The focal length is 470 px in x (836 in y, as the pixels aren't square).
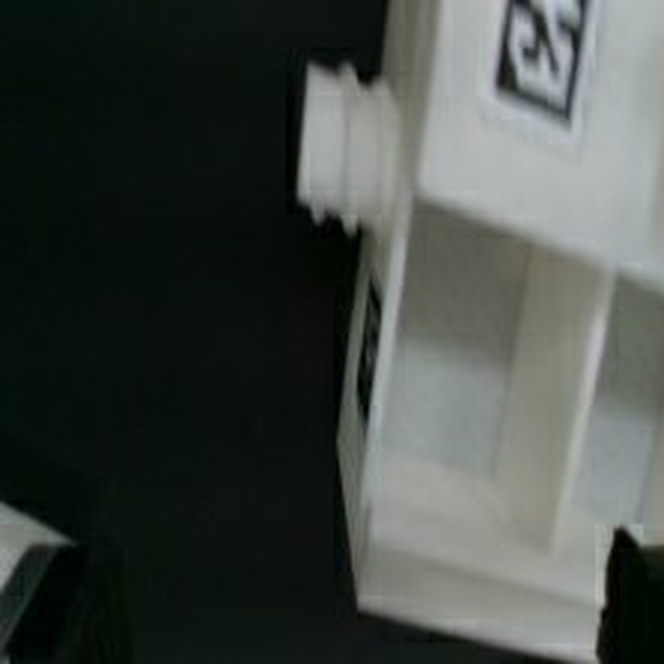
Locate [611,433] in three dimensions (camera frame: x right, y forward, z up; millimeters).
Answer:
(110, 184, -22)

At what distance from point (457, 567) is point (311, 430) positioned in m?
0.07

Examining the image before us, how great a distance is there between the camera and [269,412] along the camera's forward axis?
17.1cm

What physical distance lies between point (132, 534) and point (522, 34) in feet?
0.51

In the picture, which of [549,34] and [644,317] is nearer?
[549,34]

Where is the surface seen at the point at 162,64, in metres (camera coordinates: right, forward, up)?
(-0.054, 0.150, 0.048)

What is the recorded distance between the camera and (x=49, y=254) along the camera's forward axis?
15.6 centimetres

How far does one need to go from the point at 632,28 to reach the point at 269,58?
0.10 meters

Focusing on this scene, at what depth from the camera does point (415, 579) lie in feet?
0.40

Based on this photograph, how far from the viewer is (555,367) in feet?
0.49

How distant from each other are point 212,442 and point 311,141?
0.08m

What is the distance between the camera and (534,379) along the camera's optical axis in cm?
16.1

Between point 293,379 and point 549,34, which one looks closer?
point 549,34

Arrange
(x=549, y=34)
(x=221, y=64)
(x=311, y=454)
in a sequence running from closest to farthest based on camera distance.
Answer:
1. (x=549, y=34)
2. (x=221, y=64)
3. (x=311, y=454)

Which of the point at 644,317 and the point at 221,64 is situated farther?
the point at 644,317

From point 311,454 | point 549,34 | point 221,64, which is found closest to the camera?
point 549,34

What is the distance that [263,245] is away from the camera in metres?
0.16

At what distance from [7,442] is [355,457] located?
122mm

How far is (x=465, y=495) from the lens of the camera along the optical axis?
0.564ft

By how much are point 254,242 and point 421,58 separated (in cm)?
7.0

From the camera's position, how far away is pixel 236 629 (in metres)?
0.18

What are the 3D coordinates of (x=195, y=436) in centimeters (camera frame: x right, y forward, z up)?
(-4.9, 17.0, -2.1)

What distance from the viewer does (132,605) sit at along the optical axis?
0.588 feet
